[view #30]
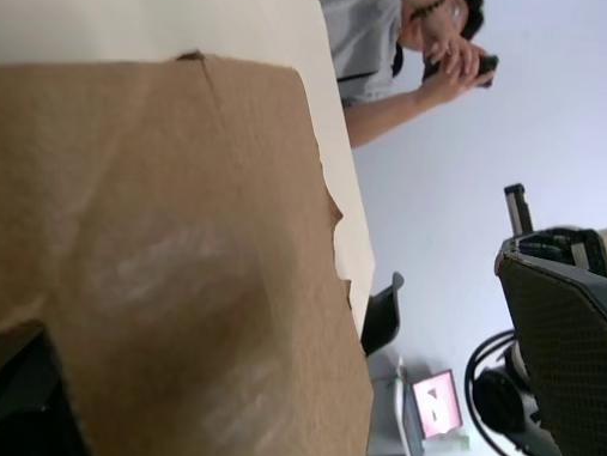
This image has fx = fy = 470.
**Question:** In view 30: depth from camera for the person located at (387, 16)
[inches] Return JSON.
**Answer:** {"estimate_in": 36.8}

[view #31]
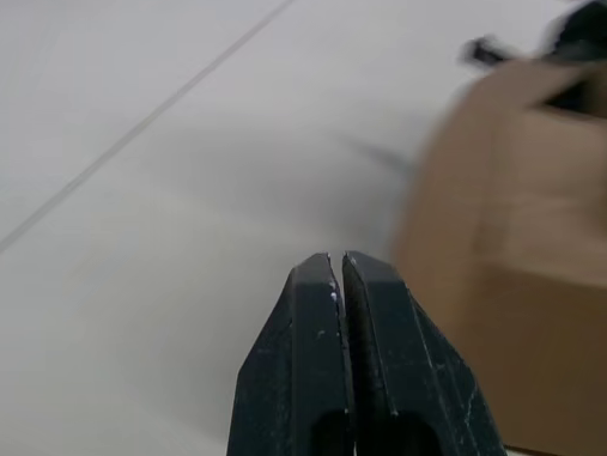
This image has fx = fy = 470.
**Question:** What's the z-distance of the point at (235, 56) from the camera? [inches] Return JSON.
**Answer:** {"estimate_in": 14.3}

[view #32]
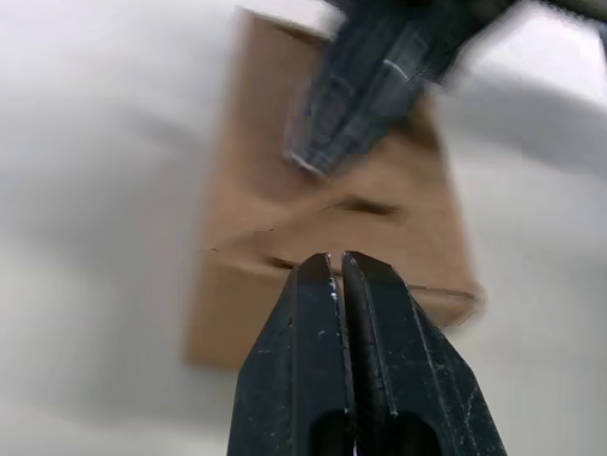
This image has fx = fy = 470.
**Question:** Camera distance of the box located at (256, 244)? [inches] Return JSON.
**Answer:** {"estimate_in": 4.2}

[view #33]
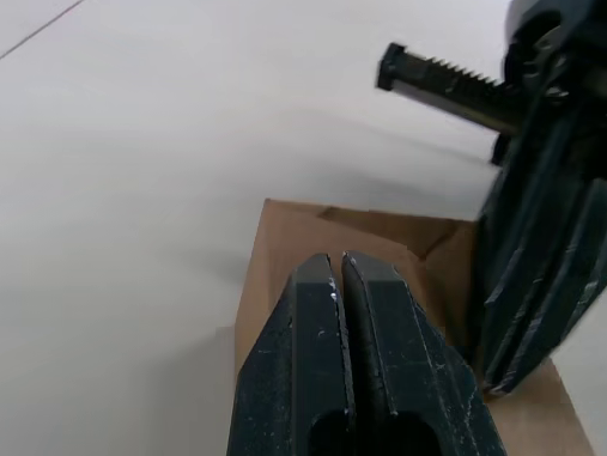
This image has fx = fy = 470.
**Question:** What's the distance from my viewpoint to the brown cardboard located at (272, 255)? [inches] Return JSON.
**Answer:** {"estimate_in": 4.3}

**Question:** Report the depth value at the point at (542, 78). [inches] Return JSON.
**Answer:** {"estimate_in": 4.8}

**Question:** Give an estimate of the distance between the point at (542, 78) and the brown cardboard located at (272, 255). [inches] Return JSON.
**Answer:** {"estimate_in": 3.3}

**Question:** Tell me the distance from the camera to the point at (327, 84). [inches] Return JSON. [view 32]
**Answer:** {"estimate_in": 4.9}

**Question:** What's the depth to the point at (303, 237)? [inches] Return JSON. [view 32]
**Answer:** {"estimate_in": 4.4}

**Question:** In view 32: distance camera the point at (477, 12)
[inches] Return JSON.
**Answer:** {"estimate_in": 5.1}

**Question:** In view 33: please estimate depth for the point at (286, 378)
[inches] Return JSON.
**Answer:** {"estimate_in": 2.4}

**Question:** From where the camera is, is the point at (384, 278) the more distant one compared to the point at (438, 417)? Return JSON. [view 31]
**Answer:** {"estimate": true}

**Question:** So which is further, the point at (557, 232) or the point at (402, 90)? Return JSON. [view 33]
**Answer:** {"estimate": "point at (402, 90)"}

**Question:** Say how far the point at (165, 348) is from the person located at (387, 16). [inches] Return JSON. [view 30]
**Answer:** {"estimate_in": 39.0}

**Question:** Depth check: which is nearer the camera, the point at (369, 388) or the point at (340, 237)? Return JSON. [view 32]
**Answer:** {"estimate": "point at (369, 388)"}

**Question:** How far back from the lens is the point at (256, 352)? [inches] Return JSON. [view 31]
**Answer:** {"estimate_in": 2.7}

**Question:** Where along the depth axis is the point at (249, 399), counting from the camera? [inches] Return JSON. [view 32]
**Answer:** {"estimate_in": 2.4}

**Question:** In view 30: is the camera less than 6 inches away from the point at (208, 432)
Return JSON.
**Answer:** {"estimate": true}

